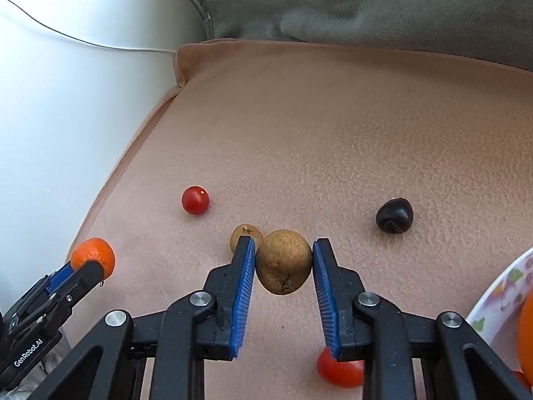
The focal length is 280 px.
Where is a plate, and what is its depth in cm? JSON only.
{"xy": [494, 317], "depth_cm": 10.1}
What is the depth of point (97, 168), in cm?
31.7
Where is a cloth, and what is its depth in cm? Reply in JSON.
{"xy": [299, 137], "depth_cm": 24.5}
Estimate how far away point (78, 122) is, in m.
0.278
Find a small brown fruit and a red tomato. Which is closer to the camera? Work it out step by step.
Small brown fruit: at (284, 260), depth ~ 11.4 cm
Red tomato: at (196, 200), depth ~ 23.3 cm
Depths: 11.4 < 23.3
Answer: small brown fruit
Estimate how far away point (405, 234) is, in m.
0.168
